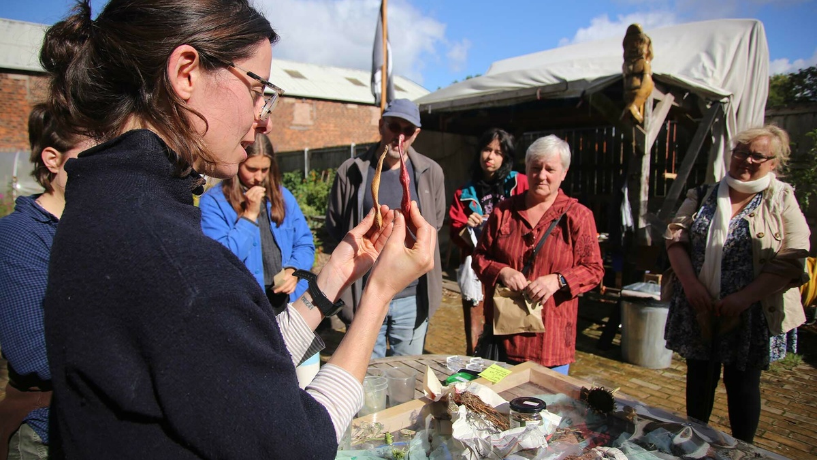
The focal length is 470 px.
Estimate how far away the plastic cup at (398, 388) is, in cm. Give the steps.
Edge pixels: (400, 366), (400, 404)
Actual span ~ 15.8 cm
Span in the image = 404 - 366 = 38 px
Depth = focal length * actual span / span in the image = 470 * 15.8 / 38 = 195.4 cm
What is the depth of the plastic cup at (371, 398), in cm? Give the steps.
Edge pixels: (375, 375), (369, 414)
Actual span ~ 15.6 cm
Span in the image = sqrt((375 - 369)**2 + (414 - 375)**2) = 39 px
Depth = focal length * actual span / span in the image = 470 * 15.6 / 39 = 188.0 cm
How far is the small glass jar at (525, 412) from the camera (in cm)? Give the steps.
Edge pixels: (509, 407), (546, 407)
Actual span ~ 11.5 cm
Span in the image = 546 - 509 = 37 px
Depth = focal length * actual span / span in the image = 470 * 11.5 / 37 = 146.1 cm
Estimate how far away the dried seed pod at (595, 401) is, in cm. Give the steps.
Edge pixels: (579, 397), (614, 397)
Actual span ~ 12.6 cm
Span in the image = 614 - 579 = 35 px
Depth = focal length * actual span / span in the image = 470 * 12.6 / 35 = 169.2 cm
